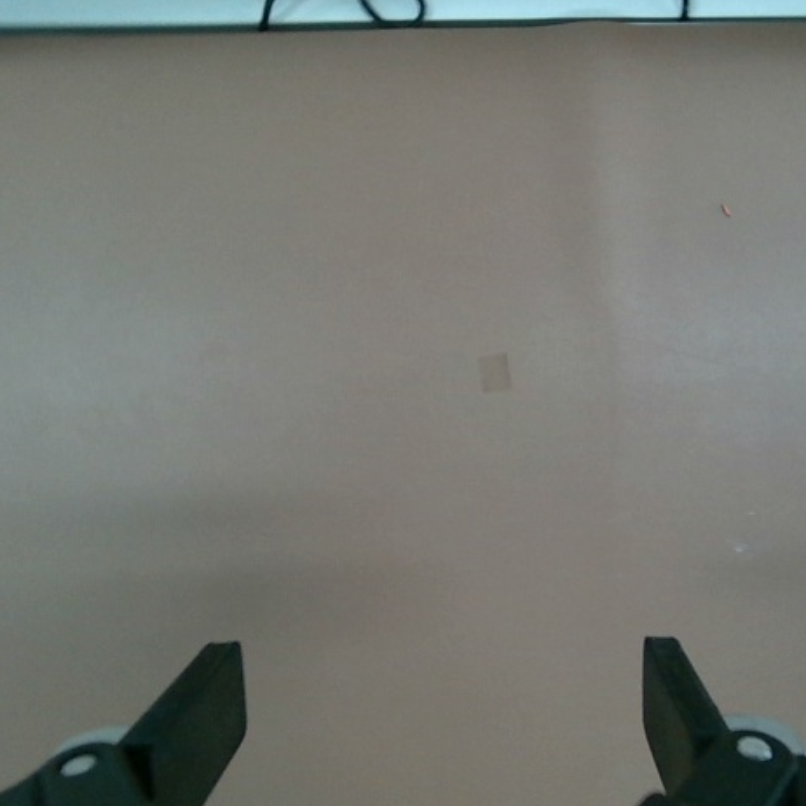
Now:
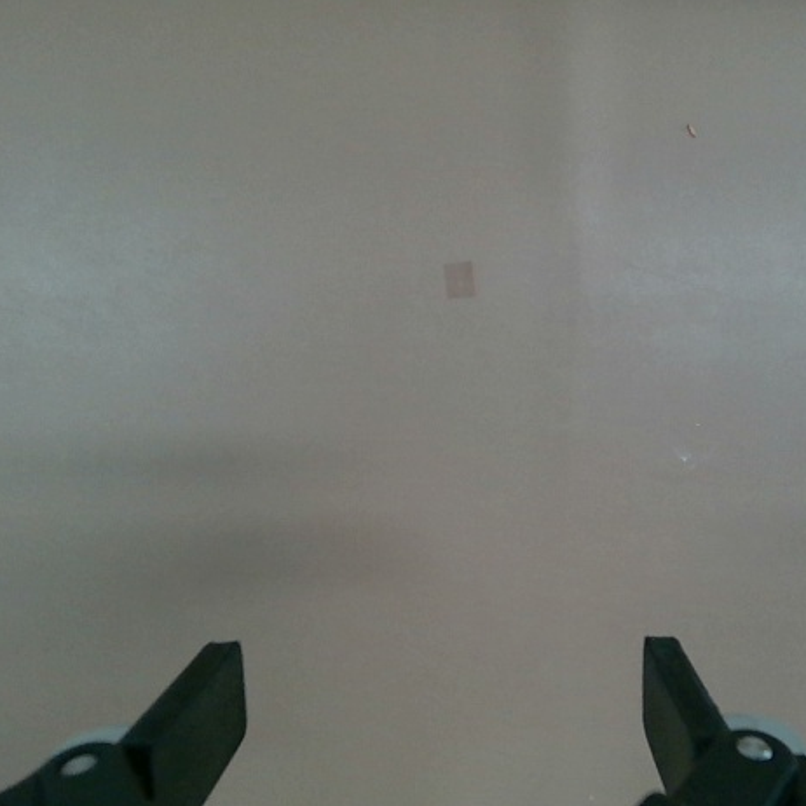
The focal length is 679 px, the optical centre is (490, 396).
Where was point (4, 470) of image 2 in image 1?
[22, 590]
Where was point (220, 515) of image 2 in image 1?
[250, 630]
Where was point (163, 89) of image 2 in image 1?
[187, 193]
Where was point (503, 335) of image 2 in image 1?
[542, 428]
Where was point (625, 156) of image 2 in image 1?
[659, 239]
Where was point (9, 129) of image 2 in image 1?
[34, 240]
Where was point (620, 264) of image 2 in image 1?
[660, 349]
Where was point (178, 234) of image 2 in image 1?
[204, 337]
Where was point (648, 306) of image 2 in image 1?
[691, 391]
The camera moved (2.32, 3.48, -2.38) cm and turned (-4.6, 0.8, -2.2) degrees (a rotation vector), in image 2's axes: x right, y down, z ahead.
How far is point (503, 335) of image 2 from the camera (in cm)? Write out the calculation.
Match in image 1: (542, 428)
Lens distortion: small
Corrected for the turn = (542, 428) rotated by (4.6, -0.8, 2.2) degrees = (532, 375)
Shift in y = 375 - 335 = 40 px
Pixels from centre = 375 - 396 = -21 px
Depth = (focal length * move down - pixels from centre * move ahead) / shift = (679 * 3.48 - (-21) * (-2.38)) / 40 = (2362.92 - 49.98) / 40 = 2312.94 / 40 = 57.8 cm
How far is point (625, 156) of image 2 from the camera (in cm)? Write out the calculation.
Match in image 1: (659, 239)
Lens distortion: small
Corrected for the turn = (659, 239) rotated by (4.6, -0.8, 2.2) degrees = (660, 188)
Shift in x = 660 - 625 = 35 px
Pixels from centre = 660 - 490 = 170 px
Depth = (focal length * move right - pixels from centre * move ahead) / shift = (679 * 2.32 - 170 * (-2.38)) / 35 = (1575.28 - (-404.6)) / 35 = 1979.88 / 35 = 56.6 cm
